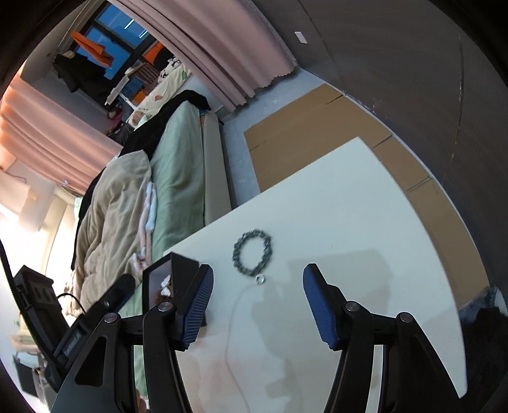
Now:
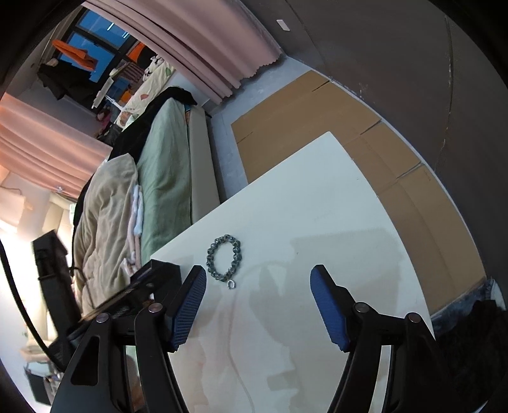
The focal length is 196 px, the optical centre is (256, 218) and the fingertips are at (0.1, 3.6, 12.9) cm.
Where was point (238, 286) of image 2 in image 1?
[266, 282]
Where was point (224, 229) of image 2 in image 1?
[252, 225]
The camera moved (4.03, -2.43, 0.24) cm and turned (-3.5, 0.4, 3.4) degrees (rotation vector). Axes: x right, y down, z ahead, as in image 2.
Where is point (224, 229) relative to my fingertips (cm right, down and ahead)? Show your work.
Match in image 1: (252, 225)
Lens distortion: small
Without the rotation = (252, 225) rotated by (3.5, -0.4, -3.4) degrees = (251, 213)
Parallax in x = 251 − 224 = 27 px
Pixels from centre = 251 − 256 = -5 px
Depth = (focal length × move right − pixels from centre × move ahead) / parallax = (196 × 4.03 − (-5) × 0.24) / 27 = (789.88 − (-1.2)) / 27 = 791.08 / 27 = 29.3 cm
Right of the camera = (x − centre x) × depth / focal length = (224 − 256) × 29.3 / 196 = -4.8 cm
Down from the camera = (y − centre y) × depth / focal length = (229 − 218) × 29.3 / 196 = 1.6 cm
Offset = (right, down, depth) − fingertips = (-4.8, 1.6, 29.3) − (0.1, 3.6, 12.9) = (-4.9, -2.0, 16.4) cm
Between the fingers? no
